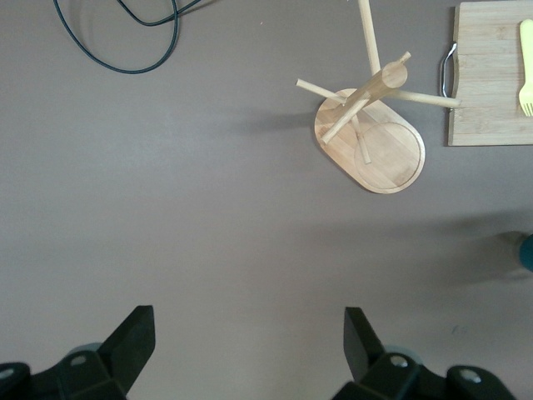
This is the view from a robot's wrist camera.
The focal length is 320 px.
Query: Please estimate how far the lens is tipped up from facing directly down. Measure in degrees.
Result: approx. 7°
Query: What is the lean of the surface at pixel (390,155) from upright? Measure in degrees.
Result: approx. 90°
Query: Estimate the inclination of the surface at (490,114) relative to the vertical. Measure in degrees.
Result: approx. 89°
